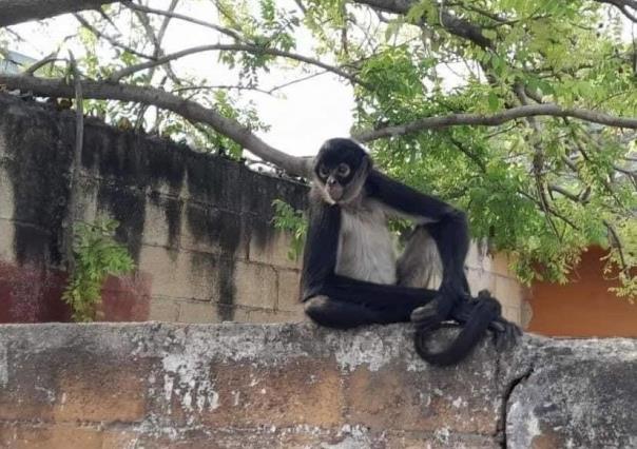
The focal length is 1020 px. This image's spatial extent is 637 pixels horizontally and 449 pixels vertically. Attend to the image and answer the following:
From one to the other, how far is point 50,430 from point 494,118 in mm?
4265

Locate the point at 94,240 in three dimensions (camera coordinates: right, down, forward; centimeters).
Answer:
(-146, 11, 663)

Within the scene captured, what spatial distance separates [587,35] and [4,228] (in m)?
4.32

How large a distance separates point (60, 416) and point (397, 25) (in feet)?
7.82

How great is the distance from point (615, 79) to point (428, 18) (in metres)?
1.98

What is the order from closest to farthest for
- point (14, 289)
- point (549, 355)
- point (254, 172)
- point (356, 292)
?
point (549, 355) < point (356, 292) < point (14, 289) < point (254, 172)

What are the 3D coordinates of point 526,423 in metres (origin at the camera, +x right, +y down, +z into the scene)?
(0.68, 0.65, 3.31)

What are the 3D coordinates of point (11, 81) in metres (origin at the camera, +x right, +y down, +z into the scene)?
(-2.23, -1.04, 7.40)

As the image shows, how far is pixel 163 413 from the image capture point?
12.6 ft

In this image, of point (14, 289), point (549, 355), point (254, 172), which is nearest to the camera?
point (549, 355)

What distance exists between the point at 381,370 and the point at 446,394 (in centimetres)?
26

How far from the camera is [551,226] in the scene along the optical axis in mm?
8336

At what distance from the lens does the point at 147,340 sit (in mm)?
3912

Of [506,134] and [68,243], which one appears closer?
[68,243]

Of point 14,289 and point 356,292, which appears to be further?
point 14,289

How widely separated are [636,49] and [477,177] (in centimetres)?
173

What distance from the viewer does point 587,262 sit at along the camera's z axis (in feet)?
40.5

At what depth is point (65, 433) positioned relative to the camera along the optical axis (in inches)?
155

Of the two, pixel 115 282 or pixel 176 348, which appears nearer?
pixel 176 348

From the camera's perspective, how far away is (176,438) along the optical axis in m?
3.81

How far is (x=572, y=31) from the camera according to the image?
6.66m

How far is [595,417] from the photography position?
10.5ft

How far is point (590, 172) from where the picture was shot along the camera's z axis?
8.09 m
